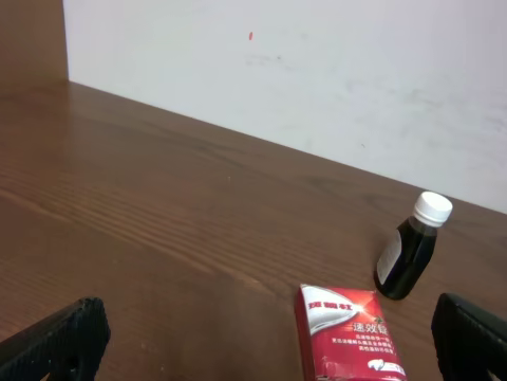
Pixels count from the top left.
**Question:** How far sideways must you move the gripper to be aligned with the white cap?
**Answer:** Right by 15.4 cm.

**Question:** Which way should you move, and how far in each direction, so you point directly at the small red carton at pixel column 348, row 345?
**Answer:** Right by 6.3 cm and down by 13.8 cm.

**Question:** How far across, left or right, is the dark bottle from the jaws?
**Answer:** Right by 13.8 cm.

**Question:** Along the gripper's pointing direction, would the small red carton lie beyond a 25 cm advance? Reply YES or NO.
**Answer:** NO.

